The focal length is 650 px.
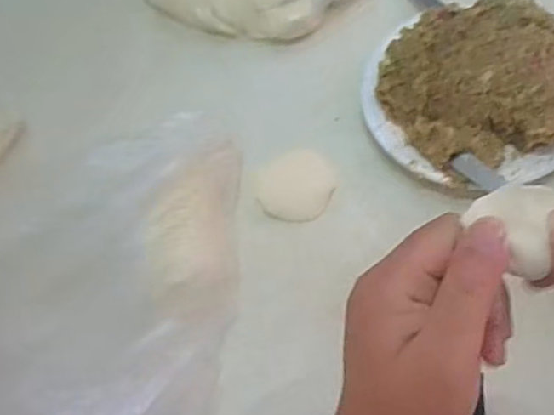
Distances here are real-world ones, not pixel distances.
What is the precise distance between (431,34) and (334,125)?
128mm

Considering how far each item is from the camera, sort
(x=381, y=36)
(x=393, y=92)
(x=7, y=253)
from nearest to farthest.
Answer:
(x=7, y=253), (x=393, y=92), (x=381, y=36)

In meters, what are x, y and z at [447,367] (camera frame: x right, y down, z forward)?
(0.062, 0.058, 0.227)

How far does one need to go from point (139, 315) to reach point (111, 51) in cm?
32.7

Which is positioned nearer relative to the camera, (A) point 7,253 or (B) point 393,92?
(A) point 7,253

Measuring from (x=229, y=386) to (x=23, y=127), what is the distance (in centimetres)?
34.0

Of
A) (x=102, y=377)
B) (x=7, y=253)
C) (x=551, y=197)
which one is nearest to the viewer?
(x=551, y=197)

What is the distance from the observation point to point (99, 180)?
56.5 cm

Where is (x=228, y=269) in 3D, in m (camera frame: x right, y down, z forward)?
(-0.039, 0.054, 0.567)

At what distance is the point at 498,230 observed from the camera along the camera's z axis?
229 mm

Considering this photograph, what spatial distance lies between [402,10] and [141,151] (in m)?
0.33

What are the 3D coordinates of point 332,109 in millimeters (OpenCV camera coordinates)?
(58, -99, 650)

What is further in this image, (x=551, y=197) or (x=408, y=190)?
(x=408, y=190)

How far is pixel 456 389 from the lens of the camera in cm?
22.5

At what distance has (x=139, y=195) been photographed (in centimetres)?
57.1

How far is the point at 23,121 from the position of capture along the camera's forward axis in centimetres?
67.9

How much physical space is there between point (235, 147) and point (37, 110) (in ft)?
0.69

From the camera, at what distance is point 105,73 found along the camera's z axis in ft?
2.35

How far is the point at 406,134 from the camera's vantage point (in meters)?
0.59

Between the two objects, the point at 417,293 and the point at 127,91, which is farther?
the point at 127,91

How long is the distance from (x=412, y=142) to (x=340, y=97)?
10.5cm

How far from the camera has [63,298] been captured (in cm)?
53.3

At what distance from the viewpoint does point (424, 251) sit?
249mm
